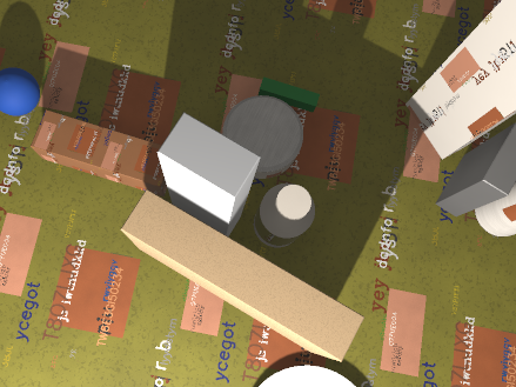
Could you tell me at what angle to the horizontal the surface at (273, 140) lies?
0 deg.
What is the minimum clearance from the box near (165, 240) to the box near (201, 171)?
1 centimetre.
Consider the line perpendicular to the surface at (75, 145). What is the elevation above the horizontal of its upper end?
90 deg.
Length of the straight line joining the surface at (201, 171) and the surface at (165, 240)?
10 centimetres.
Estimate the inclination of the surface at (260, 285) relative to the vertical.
90 deg.
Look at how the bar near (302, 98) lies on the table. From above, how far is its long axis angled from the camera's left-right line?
17 deg.
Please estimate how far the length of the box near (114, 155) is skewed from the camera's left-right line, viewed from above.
16 deg.
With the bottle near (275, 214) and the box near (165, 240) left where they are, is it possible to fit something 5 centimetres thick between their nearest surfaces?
No.
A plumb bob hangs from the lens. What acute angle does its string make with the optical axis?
15 deg.
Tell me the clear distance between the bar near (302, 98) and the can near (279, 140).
1 centimetre.
